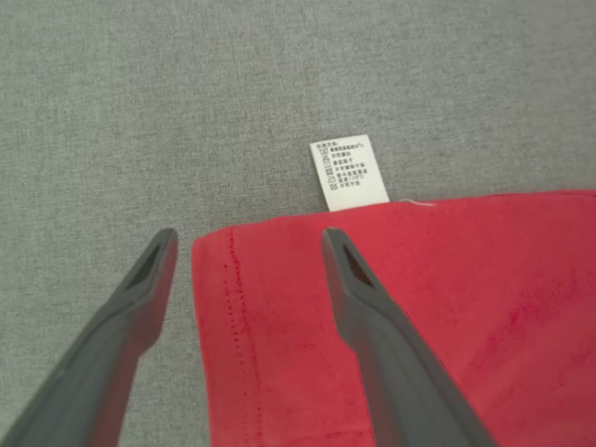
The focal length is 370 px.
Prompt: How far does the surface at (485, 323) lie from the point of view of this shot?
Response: 5.7 inches

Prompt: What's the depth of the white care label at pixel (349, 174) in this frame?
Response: 5.6 inches

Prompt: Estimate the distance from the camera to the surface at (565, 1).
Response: 6.2 inches

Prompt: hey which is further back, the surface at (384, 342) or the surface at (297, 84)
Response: the surface at (297, 84)

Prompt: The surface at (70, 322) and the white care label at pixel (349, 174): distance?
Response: 4.9 inches

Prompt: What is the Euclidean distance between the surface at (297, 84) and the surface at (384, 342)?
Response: 4.3 inches

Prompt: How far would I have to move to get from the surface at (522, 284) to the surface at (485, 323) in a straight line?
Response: 0.8 inches

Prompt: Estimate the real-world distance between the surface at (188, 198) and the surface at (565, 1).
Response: 7.0 inches

